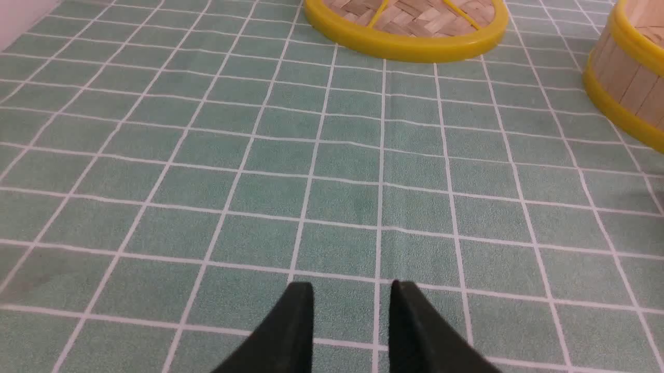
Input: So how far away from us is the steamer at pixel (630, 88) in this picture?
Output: 0.381 meters
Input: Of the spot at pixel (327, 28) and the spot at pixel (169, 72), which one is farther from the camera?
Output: the spot at pixel (327, 28)
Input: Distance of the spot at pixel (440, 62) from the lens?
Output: 0.455 meters
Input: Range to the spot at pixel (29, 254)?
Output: 0.256 meters
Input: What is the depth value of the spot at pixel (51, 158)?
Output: 0.314 meters
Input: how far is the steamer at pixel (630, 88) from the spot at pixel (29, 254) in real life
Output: 0.440 meters
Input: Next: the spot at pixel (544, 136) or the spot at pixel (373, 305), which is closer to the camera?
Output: the spot at pixel (373, 305)
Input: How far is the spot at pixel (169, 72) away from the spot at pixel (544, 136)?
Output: 0.317 meters
